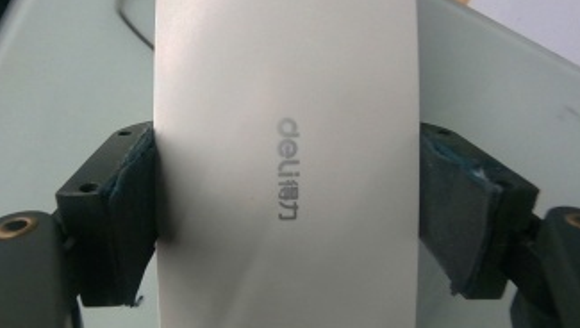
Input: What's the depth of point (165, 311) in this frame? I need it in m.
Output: 0.092 m, roughly.
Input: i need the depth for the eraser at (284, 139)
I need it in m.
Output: Around 0.091 m.
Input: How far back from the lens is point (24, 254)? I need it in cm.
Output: Around 5.8 cm.
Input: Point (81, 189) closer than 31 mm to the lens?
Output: No.
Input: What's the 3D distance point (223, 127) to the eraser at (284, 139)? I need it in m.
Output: I get 0.015 m.
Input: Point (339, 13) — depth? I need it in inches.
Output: Around 3.6 in.
